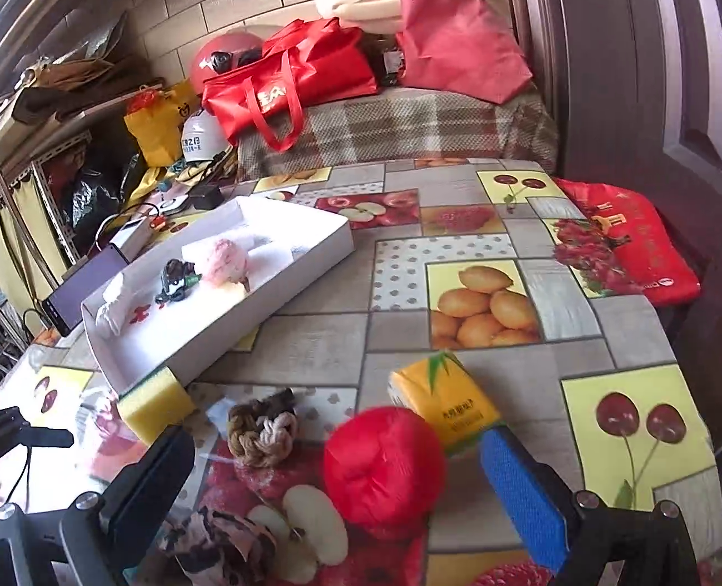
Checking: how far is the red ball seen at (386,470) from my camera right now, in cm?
14.7 centimeters
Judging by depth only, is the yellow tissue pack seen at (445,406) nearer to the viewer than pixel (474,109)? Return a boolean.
True
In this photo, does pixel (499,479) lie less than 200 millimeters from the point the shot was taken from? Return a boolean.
True
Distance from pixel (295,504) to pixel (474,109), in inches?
27.4 inches
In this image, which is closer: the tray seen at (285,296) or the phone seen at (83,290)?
The tray
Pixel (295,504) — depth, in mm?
185 millimeters
